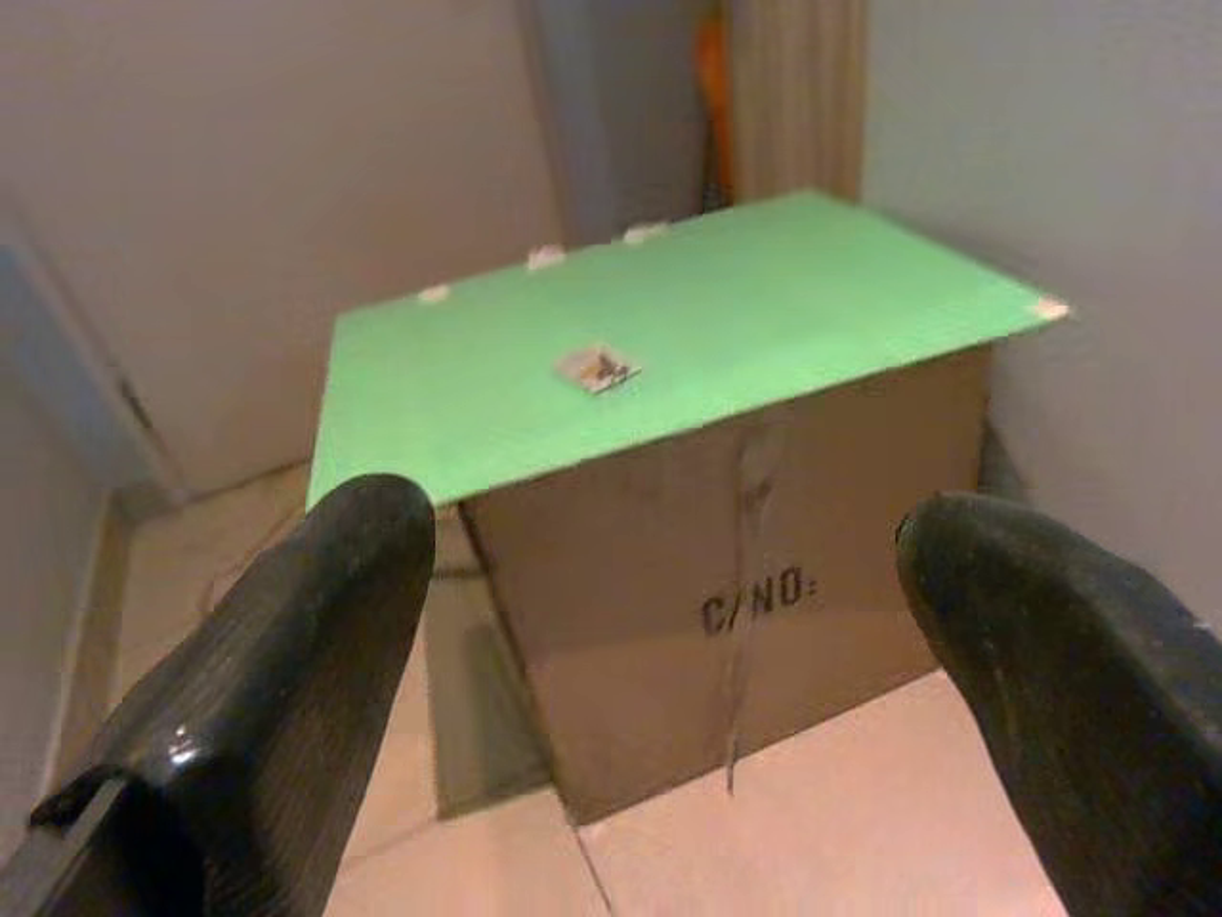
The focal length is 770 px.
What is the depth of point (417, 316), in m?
0.853
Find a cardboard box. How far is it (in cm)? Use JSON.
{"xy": [766, 575], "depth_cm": 74.0}
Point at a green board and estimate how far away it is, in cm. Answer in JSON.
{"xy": [667, 346], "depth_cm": 66.9}
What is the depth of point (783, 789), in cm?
85.5
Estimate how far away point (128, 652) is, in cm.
117.2
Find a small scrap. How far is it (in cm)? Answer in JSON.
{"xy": [594, 365], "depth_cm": 66.1}
